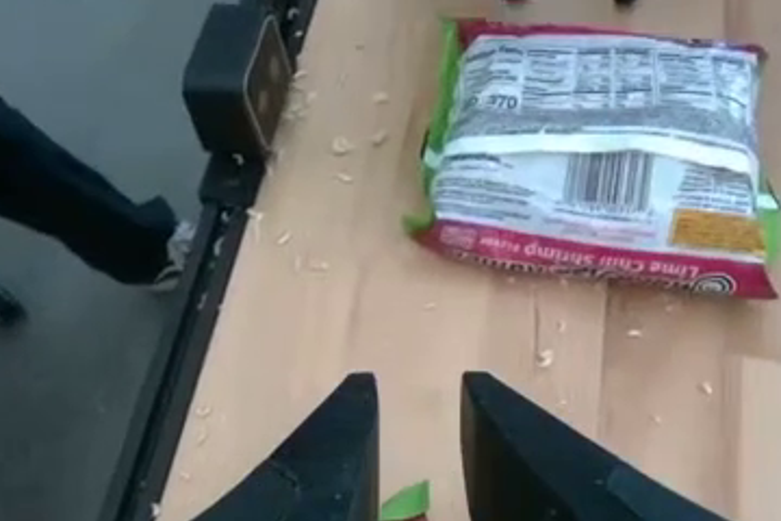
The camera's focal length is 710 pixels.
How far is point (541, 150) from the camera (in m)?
0.267
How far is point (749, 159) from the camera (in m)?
0.258
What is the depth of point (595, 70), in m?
0.277
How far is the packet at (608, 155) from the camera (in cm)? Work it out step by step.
Real size ≈ 12.6 cm
Opposite edges: (429, 135), (761, 172)
Size in the image = √((761 − 429)² + (172 − 135)²) = 334 px
Distance from the camera = focal length × real size ÷ size in the image = 710 × 12.6 ÷ 334 = 26.8 cm
